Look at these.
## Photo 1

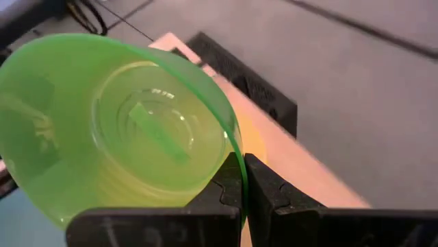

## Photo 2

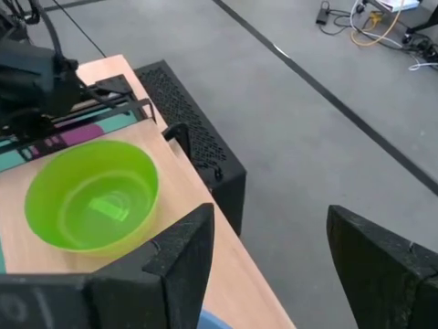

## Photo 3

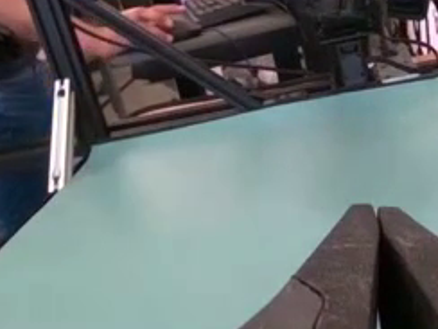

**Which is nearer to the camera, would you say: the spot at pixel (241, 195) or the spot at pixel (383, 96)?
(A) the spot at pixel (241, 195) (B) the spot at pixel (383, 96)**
A

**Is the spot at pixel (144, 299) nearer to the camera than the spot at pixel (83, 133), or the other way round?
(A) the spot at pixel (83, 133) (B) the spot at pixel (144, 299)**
B

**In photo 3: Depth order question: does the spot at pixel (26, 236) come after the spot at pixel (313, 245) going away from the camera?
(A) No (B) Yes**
B

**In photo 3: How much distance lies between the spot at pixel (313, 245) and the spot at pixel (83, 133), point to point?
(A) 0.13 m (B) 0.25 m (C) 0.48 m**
C

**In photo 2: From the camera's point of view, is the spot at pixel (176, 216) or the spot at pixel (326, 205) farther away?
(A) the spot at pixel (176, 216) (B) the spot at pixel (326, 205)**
B

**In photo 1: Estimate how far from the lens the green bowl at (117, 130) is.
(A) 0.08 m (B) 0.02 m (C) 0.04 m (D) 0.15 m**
D

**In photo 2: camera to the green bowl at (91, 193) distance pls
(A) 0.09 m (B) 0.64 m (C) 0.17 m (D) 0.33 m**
D

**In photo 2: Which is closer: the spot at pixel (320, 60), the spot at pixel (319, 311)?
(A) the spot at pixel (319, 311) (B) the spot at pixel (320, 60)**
A

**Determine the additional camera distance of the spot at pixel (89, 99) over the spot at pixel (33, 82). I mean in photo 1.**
0.02 m

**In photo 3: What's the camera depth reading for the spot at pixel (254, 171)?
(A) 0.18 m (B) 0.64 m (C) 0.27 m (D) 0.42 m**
B

